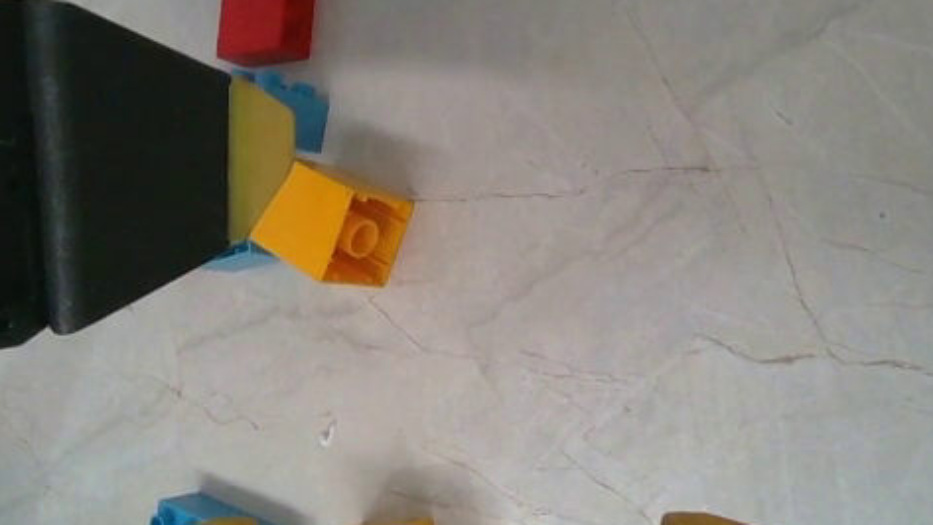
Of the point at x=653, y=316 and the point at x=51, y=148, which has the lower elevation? point at x=653, y=316
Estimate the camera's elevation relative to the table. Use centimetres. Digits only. 20.8
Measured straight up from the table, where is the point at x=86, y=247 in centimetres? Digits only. 13.2
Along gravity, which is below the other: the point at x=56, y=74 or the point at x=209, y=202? point at x=209, y=202
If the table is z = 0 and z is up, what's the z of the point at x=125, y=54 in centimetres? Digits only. 13.3
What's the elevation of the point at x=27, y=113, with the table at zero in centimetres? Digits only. 14.4
